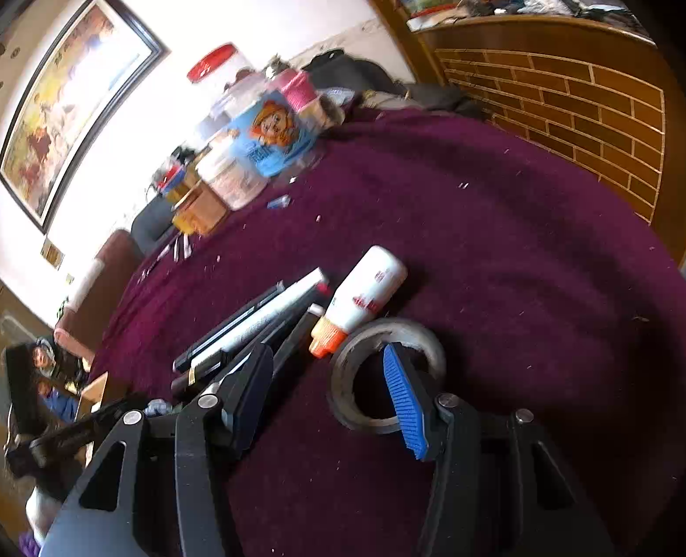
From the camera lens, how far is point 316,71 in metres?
1.103

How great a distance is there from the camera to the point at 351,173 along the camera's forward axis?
281mm

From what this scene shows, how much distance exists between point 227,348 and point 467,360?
163 millimetres

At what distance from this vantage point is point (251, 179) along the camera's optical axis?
0.388 meters

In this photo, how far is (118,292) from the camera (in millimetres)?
1232

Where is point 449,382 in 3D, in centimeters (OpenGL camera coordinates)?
(5.1, -4.9, -11.4)

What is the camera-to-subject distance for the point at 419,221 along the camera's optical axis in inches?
7.42

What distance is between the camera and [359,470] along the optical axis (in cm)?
10.5

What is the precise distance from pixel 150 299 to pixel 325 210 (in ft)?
1.290

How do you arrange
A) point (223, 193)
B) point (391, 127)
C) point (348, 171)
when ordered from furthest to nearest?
point (223, 193) → point (348, 171) → point (391, 127)

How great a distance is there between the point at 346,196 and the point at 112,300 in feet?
5.450

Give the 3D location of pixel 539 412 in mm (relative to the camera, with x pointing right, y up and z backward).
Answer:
(85, -57, -82)

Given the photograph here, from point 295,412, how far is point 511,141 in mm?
245

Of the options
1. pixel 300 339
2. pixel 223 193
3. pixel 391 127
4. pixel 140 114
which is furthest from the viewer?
pixel 140 114

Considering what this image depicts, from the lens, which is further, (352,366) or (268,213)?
(268,213)

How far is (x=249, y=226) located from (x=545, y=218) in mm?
328

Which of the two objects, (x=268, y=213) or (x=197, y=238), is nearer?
(x=268, y=213)

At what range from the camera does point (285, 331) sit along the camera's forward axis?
0.173m

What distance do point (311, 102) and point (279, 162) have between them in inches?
5.47

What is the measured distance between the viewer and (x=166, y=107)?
1.110 m

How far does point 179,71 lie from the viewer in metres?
0.990

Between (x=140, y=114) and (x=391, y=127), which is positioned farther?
(x=140, y=114)

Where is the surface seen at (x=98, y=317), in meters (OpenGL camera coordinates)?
(-1.362, -0.217, -1.038)
